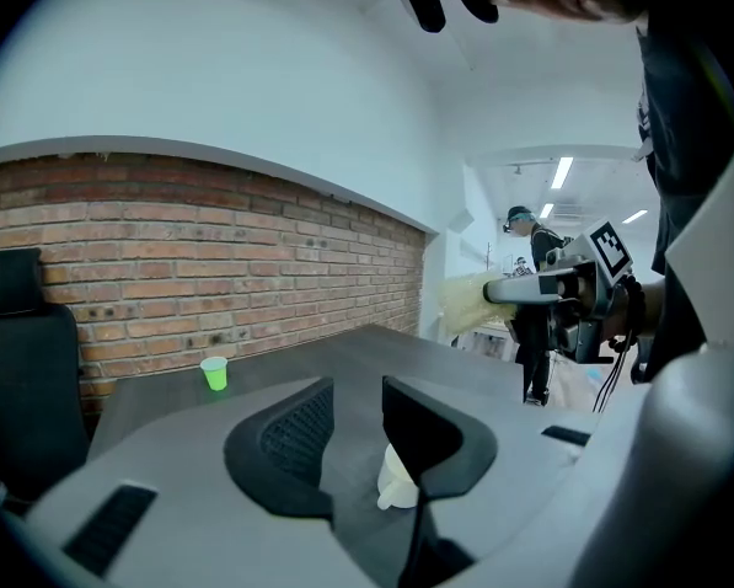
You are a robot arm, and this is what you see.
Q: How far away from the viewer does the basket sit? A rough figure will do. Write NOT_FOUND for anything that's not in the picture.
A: NOT_FOUND
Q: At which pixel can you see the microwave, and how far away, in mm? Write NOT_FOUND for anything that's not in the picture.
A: NOT_FOUND
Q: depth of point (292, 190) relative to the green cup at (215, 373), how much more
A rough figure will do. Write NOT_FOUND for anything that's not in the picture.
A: About 279 millimeters further away.
